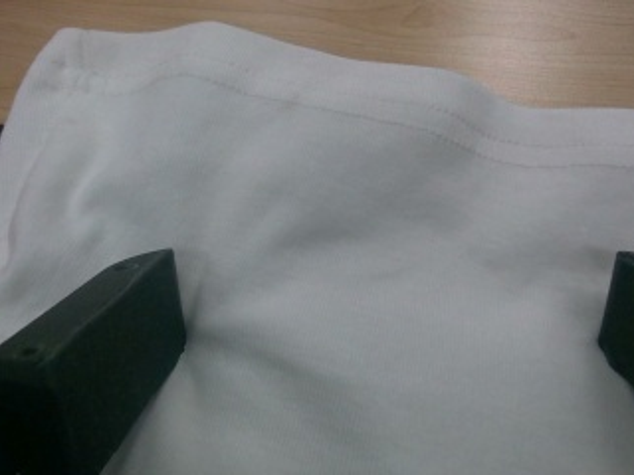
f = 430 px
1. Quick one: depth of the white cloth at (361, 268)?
around 90 mm
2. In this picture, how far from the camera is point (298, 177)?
around 94 mm
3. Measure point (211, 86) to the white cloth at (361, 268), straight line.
around 56 mm
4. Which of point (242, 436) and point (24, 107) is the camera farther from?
point (24, 107)
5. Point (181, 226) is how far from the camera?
around 96 mm
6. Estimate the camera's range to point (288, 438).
around 79 mm
